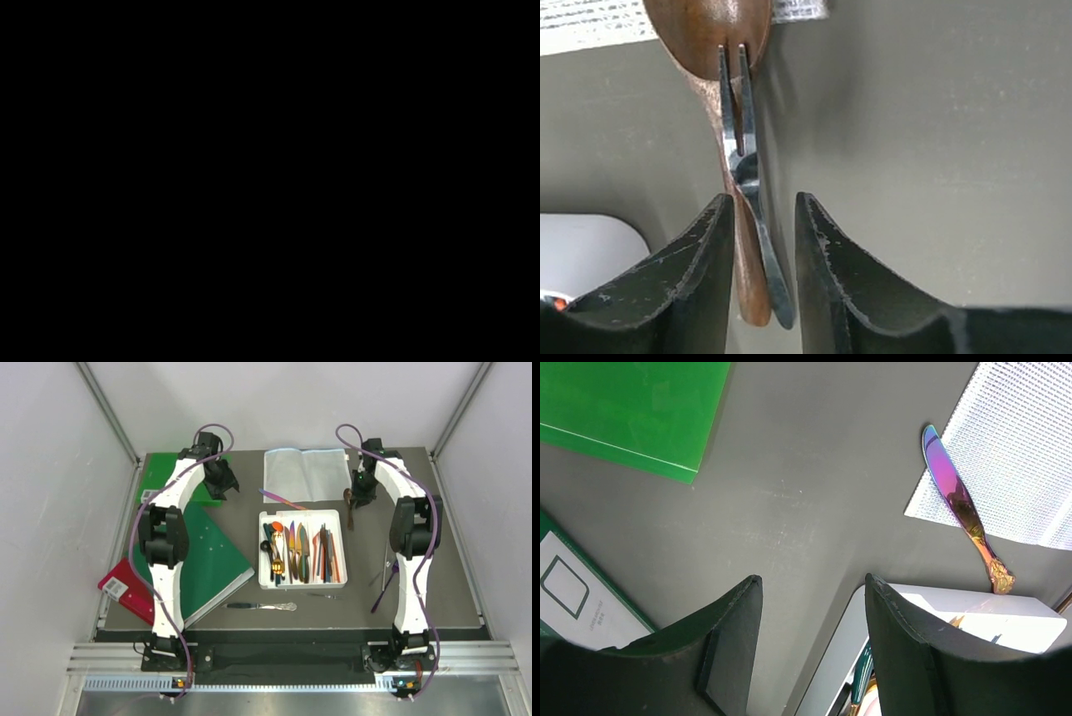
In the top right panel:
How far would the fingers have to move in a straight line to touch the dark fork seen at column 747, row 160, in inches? 0.6 inches.
